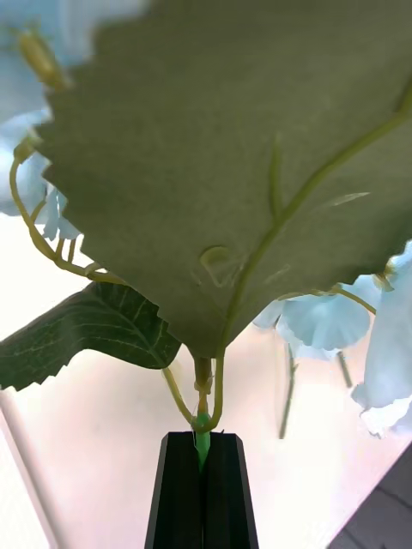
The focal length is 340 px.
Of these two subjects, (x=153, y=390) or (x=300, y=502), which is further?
(x=300, y=502)

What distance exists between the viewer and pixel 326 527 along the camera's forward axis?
1.791 feet

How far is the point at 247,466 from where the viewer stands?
48.7cm

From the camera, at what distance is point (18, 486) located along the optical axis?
0.337m

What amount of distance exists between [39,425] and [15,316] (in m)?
0.121

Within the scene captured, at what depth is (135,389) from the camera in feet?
1.376

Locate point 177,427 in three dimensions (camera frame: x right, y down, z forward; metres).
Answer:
(-0.035, 0.200, 0.438)

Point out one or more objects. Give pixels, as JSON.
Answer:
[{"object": "big serrated leaf", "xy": [239, 171]}]

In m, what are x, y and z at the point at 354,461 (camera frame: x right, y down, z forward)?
(0.275, 0.340, 0.607)

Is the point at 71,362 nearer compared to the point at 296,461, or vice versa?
the point at 71,362

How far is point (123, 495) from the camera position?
391 mm

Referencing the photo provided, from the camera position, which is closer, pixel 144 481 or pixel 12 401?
pixel 12 401

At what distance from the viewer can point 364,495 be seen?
60.7cm

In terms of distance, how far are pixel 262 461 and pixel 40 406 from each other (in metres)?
0.328

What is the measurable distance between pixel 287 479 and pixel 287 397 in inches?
4.81

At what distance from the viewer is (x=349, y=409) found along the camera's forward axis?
0.621 m

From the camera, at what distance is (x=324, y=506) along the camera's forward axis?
1.808 feet

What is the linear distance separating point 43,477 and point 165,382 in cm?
16.6
